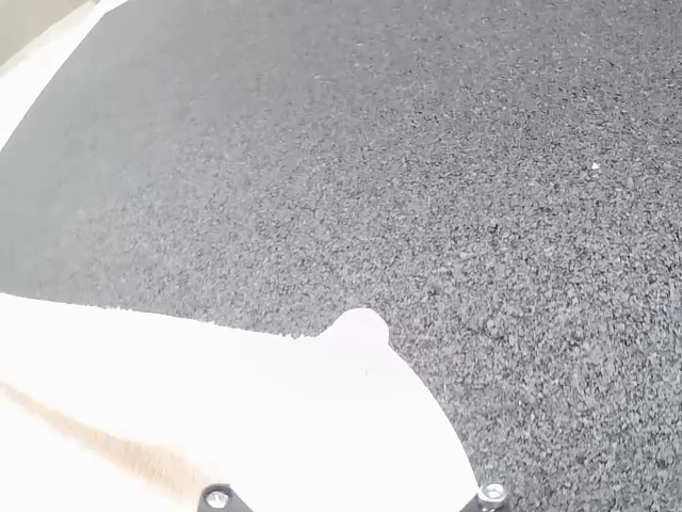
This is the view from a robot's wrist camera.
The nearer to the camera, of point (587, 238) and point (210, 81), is point (587, 238).
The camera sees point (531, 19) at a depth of 26.0 cm.
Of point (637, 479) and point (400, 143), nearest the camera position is point (637, 479).
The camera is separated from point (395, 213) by 23.3 cm.
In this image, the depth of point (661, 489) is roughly 12.9 cm.
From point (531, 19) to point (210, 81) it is 22.8 cm.
